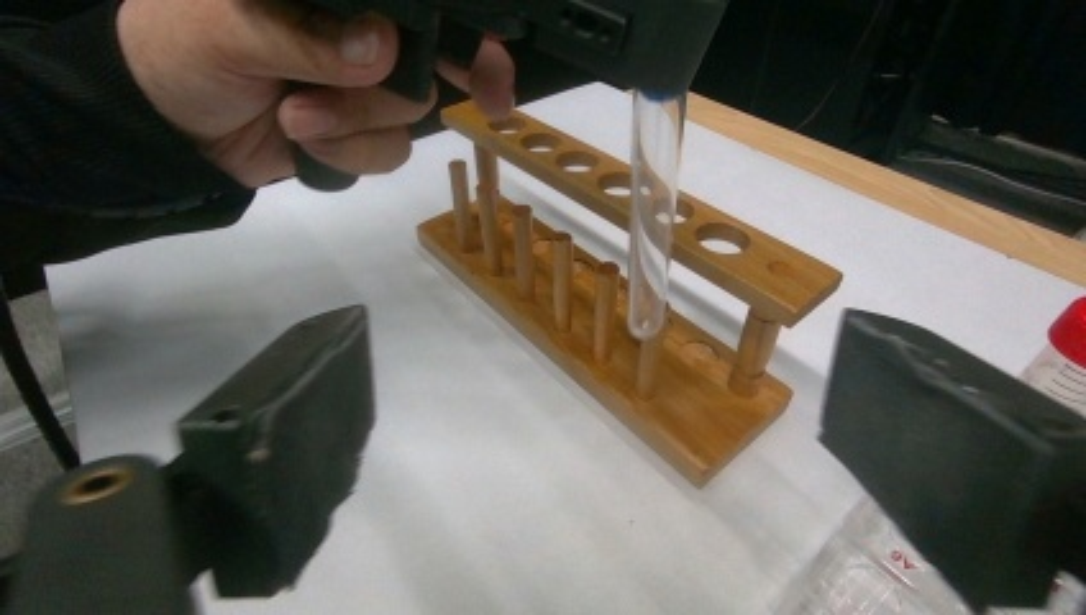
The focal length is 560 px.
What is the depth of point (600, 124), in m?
0.516
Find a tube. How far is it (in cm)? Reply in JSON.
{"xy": [654, 203], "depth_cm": 16.6}
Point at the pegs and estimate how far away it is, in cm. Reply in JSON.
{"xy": [564, 275], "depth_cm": 27.0}
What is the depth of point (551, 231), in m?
0.362
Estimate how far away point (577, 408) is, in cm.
27.5
